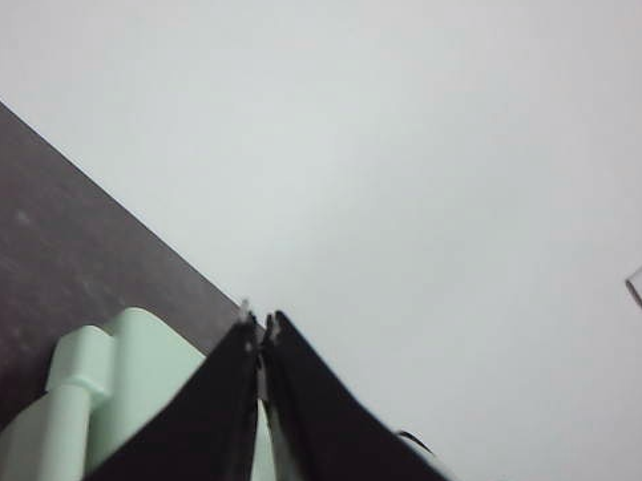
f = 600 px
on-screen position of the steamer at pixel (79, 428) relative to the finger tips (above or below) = below
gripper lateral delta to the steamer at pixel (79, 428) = left 83 mm
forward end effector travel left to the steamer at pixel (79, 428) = 104 mm
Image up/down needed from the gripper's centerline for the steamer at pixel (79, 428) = down
